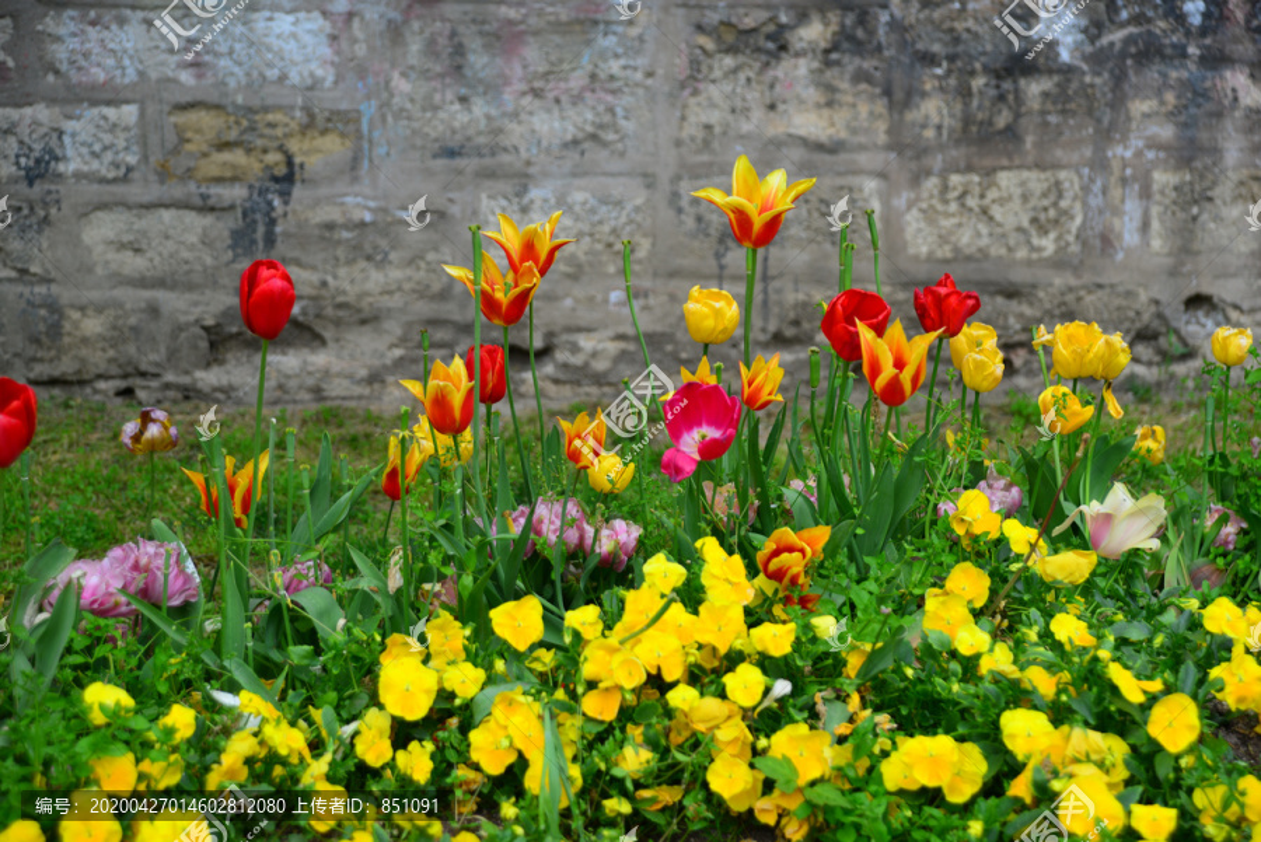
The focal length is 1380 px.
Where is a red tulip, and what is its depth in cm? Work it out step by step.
Position in the image: (266, 299)
Edges: (266, 261), (266, 338)
Size in the image = 338 - 261 = 77 px
True size ≈ 6.1 cm
Distance from the camera = focal length · true size / size in the image = 1380 · 6.1 / 77 = 109.3 cm
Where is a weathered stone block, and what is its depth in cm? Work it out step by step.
Position in the image: (998, 216)
Edges: (905, 220), (1082, 210)
Size in the image = √((1082 - 905)² + (220 - 210)²) = 177 px
True size ≈ 31.2 cm
Distance from the camera = focal length · true size / size in the image = 1380 · 31.2 / 177 = 243.3 cm
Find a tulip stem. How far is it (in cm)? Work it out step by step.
Position in the image: (257, 457)
Edges: (248, 566), (265, 339)
Size in the image = √((265 - 248)² + (566 - 339)²) = 228 px
True size ≈ 18.0 cm
Distance from the camera = focal length · true size / size in the image = 1380 · 18.0 / 228 = 108.9 cm
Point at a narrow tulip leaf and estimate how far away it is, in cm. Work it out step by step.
Position in the image: (55, 636)
Edges: (37, 695), (73, 586)
Size in the image = √((73 - 37)² + (695 - 586)²) = 115 px
True size ≈ 8.6 cm
Distance from the camera = focal length · true size / size in the image = 1380 · 8.6 / 115 = 103.2 cm
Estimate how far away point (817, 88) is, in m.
2.383
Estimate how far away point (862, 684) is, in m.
1.058
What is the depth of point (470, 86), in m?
2.345
